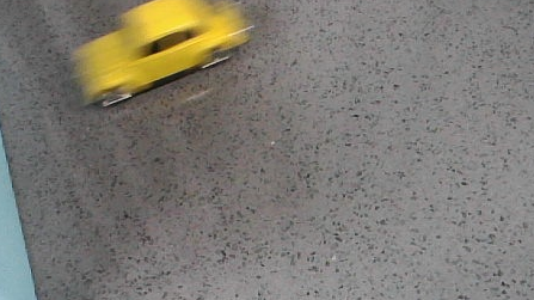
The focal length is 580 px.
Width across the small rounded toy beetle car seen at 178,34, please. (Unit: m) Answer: 0.049m.
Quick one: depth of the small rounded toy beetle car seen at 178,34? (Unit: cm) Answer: 36.9cm.
